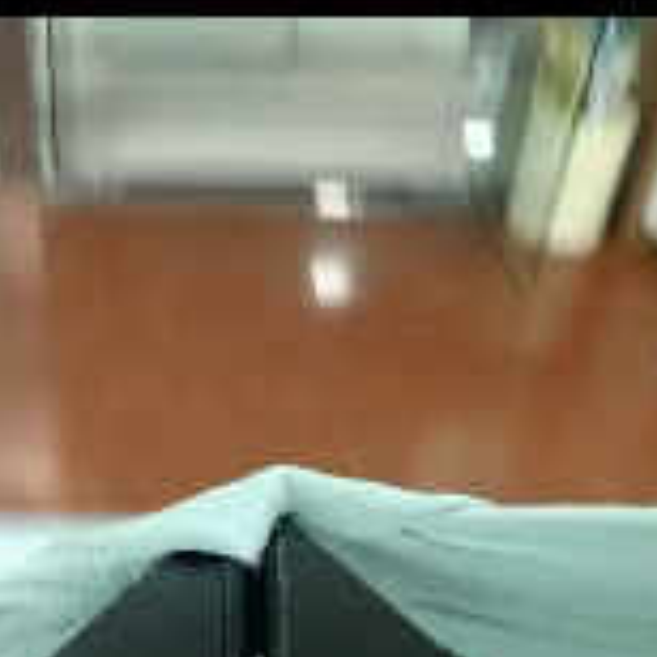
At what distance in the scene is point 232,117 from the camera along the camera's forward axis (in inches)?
42.63

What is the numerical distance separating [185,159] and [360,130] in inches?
7.43

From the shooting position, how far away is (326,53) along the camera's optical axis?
1.063m

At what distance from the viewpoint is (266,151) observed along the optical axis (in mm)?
1107

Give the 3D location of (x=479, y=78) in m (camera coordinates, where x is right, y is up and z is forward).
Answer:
(0.157, 0.259, 1.097)

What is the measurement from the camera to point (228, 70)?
3.470 feet

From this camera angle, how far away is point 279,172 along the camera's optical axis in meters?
1.120

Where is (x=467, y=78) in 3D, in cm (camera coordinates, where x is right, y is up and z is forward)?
(14.4, 25.9, 109.6)

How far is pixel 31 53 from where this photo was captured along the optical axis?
1012 millimetres

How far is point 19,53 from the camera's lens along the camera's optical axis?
101.1 cm

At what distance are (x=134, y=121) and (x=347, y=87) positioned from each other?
224 mm

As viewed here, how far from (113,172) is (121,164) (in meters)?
0.013

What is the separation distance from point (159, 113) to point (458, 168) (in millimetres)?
329

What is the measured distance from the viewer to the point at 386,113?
3.621ft

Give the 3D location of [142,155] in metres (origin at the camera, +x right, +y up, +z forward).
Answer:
(-0.197, 0.183, 1.091)

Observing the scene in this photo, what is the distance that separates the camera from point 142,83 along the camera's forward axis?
3.451 feet
